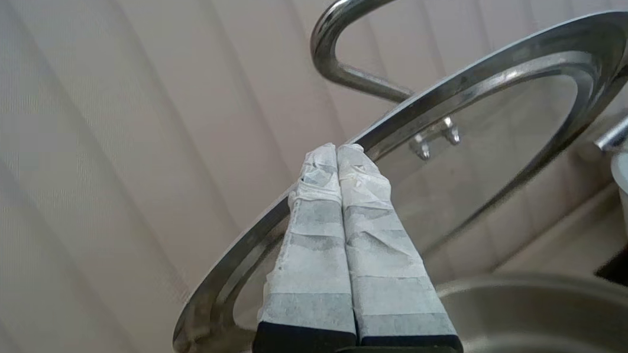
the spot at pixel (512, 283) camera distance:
0.374 metres
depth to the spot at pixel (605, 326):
0.333 metres
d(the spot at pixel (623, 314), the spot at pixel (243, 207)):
0.345 metres
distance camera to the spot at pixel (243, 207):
0.384 metres
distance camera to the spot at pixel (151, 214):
0.351 metres
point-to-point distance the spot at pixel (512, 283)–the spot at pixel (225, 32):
0.360 metres
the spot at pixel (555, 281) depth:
0.356 metres
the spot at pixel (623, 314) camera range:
0.318 metres
